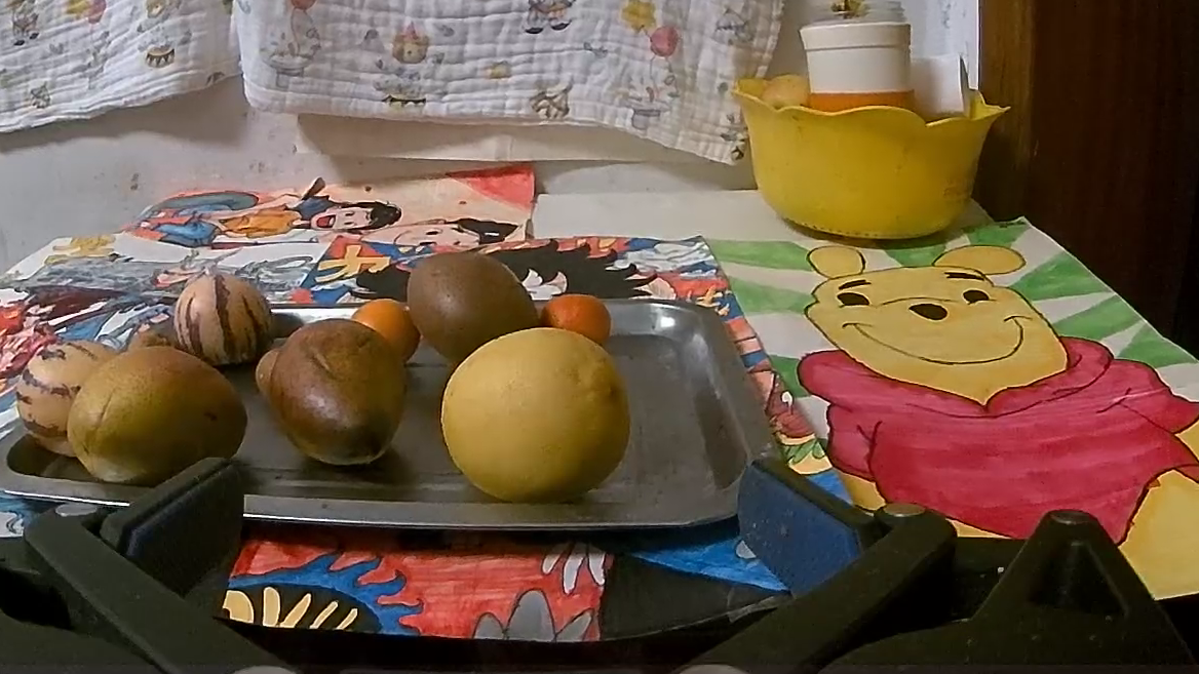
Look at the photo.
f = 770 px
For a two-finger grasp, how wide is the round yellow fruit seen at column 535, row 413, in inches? It's about 2.3 in across.
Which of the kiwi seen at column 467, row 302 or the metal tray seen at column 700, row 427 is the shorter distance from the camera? Pretty sure it's the metal tray.
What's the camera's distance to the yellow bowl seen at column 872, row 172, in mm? About 455 mm.
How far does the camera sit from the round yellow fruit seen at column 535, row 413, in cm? Close to 22.3 cm.
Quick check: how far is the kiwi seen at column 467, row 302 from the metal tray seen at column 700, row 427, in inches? 4.5 in or so.
